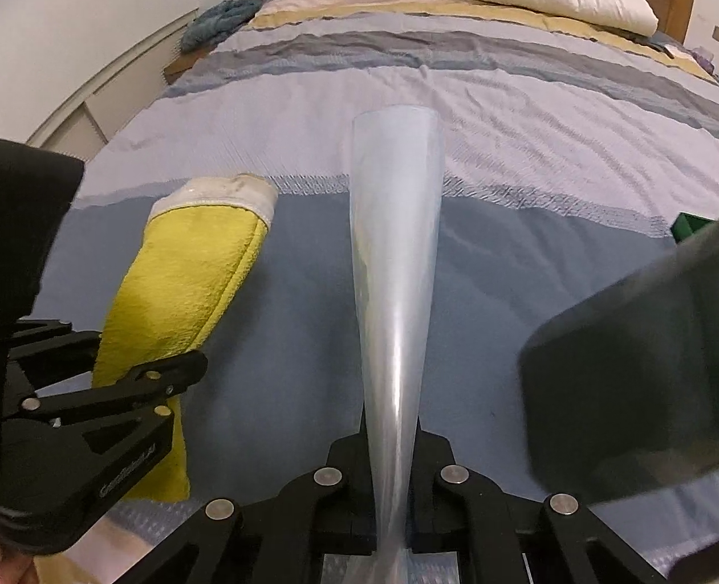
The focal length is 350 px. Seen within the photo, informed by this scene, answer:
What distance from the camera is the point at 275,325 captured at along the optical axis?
0.240 meters

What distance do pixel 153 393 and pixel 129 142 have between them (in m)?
0.544

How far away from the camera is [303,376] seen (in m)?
0.217

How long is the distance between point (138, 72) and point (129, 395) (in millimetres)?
1632

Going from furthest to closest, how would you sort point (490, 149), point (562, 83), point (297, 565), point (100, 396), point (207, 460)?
point (562, 83) > point (490, 149) > point (207, 460) > point (100, 396) > point (297, 565)

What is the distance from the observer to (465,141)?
33.3 cm

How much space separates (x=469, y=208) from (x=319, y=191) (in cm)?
13.1

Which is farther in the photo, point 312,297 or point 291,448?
point 312,297

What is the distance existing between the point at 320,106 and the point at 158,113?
0.334m

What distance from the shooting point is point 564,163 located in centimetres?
30.2

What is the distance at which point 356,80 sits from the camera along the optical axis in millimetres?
453

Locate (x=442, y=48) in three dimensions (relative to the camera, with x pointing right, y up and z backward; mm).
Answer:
(132, 427, -510)

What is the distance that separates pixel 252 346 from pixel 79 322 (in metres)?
0.199

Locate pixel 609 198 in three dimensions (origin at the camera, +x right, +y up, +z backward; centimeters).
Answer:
(23.0, 9.3, -27.1)

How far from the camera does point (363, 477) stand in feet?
0.263

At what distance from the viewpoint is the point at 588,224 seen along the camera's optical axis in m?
0.256

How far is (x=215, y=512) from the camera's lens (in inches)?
2.44

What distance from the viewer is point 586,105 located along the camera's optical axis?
1.218 ft

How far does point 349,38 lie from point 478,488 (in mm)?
754

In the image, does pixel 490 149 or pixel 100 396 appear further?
pixel 490 149

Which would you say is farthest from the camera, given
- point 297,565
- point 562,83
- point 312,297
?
point 562,83

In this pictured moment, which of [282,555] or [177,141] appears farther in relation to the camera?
[177,141]

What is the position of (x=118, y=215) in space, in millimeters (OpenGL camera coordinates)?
(-285, 96, -351)
